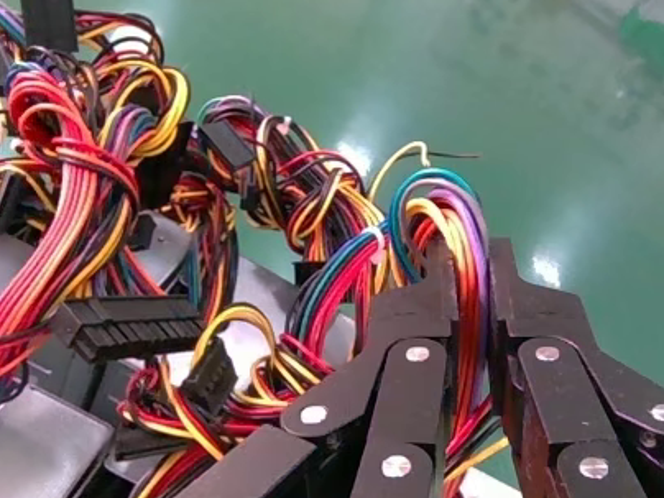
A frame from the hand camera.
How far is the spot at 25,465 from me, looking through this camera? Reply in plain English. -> That's 231 millimeters.
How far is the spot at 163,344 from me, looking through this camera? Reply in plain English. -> That's 233 millimeters.
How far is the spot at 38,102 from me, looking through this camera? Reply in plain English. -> That's 245 millimeters.
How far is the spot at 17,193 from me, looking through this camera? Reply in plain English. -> That's 269 millimeters.
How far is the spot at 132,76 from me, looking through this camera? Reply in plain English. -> That's 272 millimeters.
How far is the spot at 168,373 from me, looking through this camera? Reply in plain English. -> That's 242 millimeters.
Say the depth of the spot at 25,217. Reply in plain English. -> Looks like 278 millimeters.
